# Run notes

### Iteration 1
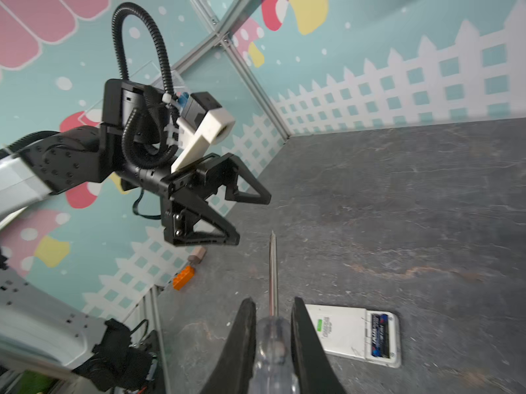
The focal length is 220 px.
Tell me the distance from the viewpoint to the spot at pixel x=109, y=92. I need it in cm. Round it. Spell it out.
twenty-six centimetres
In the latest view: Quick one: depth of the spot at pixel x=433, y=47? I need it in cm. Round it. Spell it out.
thirty-eight centimetres

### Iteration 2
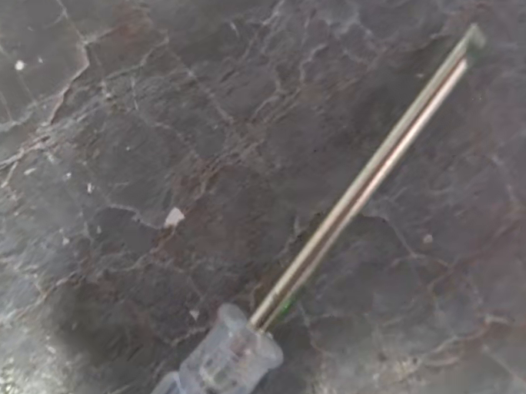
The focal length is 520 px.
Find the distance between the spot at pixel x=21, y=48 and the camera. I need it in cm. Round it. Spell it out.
eleven centimetres
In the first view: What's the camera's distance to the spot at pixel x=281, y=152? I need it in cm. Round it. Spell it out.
eighty-three centimetres
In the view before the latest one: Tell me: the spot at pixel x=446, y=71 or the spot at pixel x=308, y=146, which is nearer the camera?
the spot at pixel x=446, y=71
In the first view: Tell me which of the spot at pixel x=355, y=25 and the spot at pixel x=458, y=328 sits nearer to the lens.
the spot at pixel x=458, y=328
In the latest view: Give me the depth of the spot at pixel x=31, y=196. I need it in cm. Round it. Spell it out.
eleven centimetres
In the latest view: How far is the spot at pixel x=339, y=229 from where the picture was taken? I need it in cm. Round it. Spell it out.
twelve centimetres
